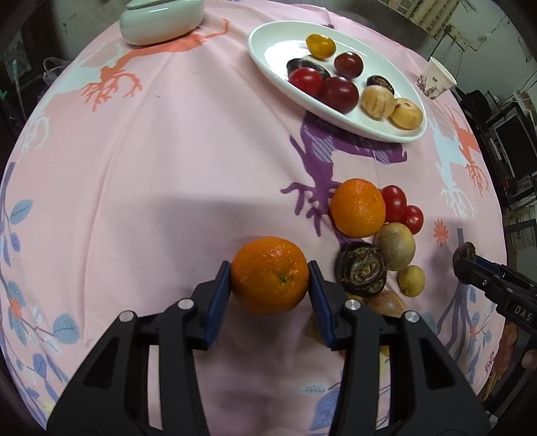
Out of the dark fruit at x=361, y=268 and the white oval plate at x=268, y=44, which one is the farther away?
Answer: The white oval plate.
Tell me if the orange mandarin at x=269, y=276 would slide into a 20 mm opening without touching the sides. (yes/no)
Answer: No.
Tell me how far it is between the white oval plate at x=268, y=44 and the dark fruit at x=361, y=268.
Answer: 27.7 cm.
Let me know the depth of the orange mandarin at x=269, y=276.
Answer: 9.7 cm.
